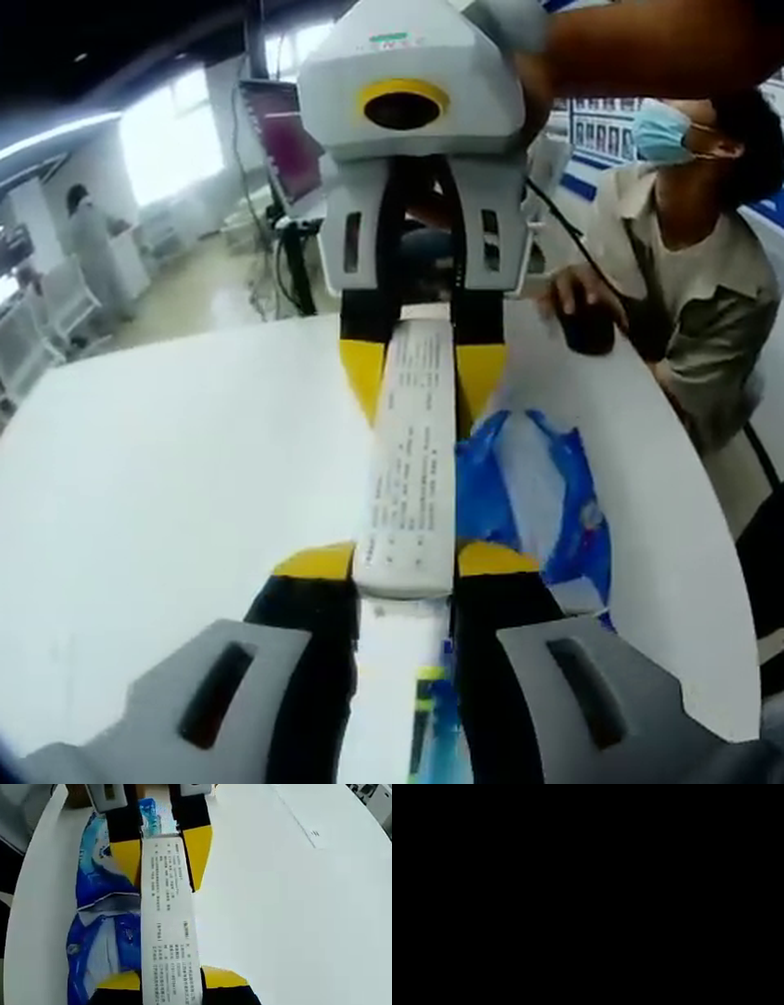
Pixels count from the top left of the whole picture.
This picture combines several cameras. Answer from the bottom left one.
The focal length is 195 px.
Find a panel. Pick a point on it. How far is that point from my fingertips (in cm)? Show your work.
Where the fingertips would meet: at (188, 963), depth ≈ 12.8 cm
Panel: at (169, 934), depth ≈ 9.5 cm
Forward = object depth - fingertip depth = 9.5 - 12.8 = -3.3 cm
Right of the fingertips ≈ -1.2 cm
Down from the fingertips ≈ -3.0 cm
Straight-line distance = √(forward² + right² + down²) = √((-3.3)² + (-1.2)² + (-3.0)²) = 4.6 cm
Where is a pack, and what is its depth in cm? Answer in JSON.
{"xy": [102, 924], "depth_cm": 18.0}
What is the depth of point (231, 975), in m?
0.090
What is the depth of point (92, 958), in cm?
15.9
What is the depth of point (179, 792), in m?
0.119
